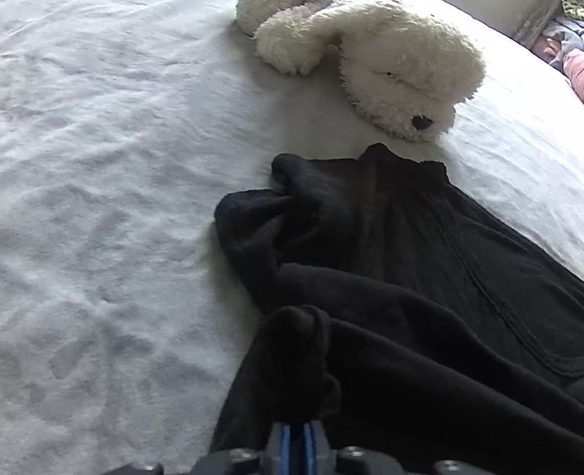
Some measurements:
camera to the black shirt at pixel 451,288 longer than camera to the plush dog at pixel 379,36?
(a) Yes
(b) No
(b) No
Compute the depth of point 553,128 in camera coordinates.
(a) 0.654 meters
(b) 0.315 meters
(a) 0.654 meters
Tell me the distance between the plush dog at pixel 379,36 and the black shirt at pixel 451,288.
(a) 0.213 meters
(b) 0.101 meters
(a) 0.213 meters
